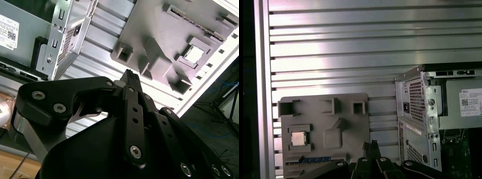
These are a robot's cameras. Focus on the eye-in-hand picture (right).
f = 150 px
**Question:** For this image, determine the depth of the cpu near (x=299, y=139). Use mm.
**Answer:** It's about 354mm away.

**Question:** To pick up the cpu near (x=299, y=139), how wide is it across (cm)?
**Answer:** It measures about 3.5cm.

